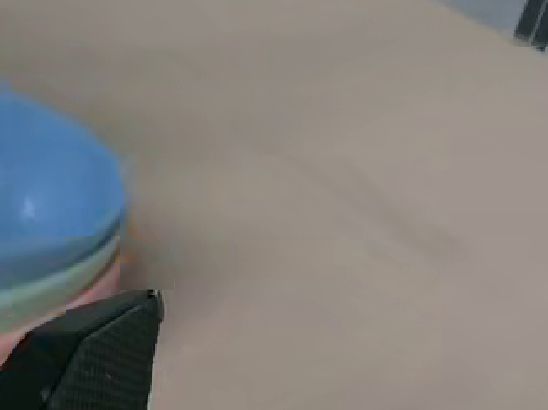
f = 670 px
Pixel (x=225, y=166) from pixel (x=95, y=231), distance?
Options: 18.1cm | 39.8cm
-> 18.1cm
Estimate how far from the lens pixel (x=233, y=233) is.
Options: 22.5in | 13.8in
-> 13.8in
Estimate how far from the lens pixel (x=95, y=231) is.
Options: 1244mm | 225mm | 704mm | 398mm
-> 225mm
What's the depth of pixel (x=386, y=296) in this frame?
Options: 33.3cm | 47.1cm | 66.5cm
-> 33.3cm
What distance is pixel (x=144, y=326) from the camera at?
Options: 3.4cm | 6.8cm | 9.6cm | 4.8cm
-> 9.6cm
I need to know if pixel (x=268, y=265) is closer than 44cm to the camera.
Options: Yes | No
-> Yes
